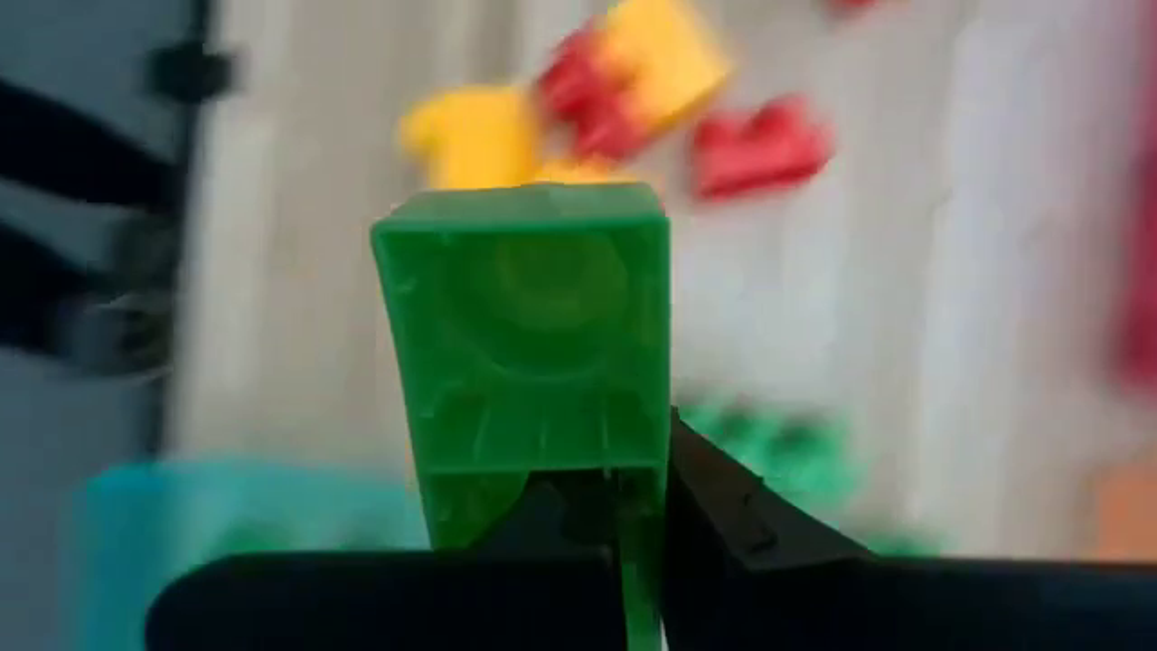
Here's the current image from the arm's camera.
**First claim: the yellow block located at <472, 134> is nearer the camera than the green block located at <525, 268>. Second claim: the green block located at <525, 268> is nearer the camera than the yellow block located at <472, 134>. Which is true, the second claim or the first claim?**
the second claim

**If the items were listed from top to bottom as they appear in the image, would the yellow block located at <472, 134> come before the green block located at <525, 268>?**
yes

**Would a right-to-left scan of this photo reach the red block located at <765, 150> before the yellow block located at <472, 134>?**
yes

**If the image were rotated 90 degrees clockwise, would the red block located at <765, 150> be above or below the yellow block located at <472, 134>?**
below

**If depth is the z coordinate along the optical axis, pointing away from the lens, is the depth of the yellow block located at <472, 134> lower than that of the green block located at <525, 268>?**
no

**If a gradient fades the image to black at its top edge, which of the green block located at <525, 268> or the yellow block located at <472, 134> would be dimmed more?**
the yellow block

